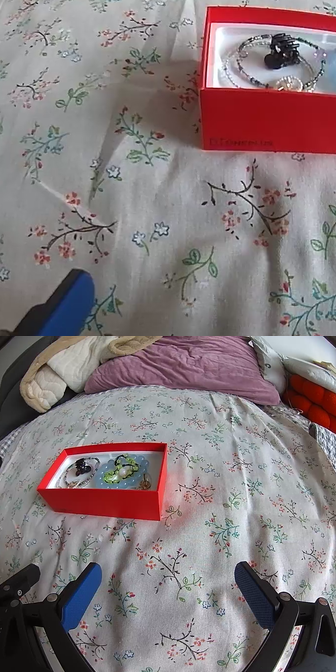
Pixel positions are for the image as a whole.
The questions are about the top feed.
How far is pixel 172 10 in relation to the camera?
0.279 metres

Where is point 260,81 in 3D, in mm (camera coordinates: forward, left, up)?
(185, -58, 57)

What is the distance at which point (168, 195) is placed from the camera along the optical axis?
0.614 ft

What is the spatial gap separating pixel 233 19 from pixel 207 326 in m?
0.208

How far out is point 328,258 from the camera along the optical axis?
15.6 centimetres

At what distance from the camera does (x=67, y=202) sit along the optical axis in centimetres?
19.3

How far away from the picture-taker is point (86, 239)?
179 millimetres

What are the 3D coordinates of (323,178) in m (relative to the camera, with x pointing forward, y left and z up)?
(0.178, -0.099, -0.006)

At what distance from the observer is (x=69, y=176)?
20.3 cm

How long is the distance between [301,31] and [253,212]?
5.64 inches

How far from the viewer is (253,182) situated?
184 mm

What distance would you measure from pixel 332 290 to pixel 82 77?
9.82 inches

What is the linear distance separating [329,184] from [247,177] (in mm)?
54

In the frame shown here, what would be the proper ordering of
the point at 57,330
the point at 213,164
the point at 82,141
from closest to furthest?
1. the point at 57,330
2. the point at 213,164
3. the point at 82,141

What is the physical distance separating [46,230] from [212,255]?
0.107 metres

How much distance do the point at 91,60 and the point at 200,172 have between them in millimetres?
154

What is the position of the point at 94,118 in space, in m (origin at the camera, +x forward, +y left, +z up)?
(0.223, 0.056, 0.037)

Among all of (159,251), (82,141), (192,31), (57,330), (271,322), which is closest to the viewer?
(57,330)

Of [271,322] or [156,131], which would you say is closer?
[271,322]

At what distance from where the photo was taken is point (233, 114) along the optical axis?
0.171m

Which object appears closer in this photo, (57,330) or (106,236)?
(57,330)

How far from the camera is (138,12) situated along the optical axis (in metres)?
0.286

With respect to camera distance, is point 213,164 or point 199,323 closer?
point 199,323
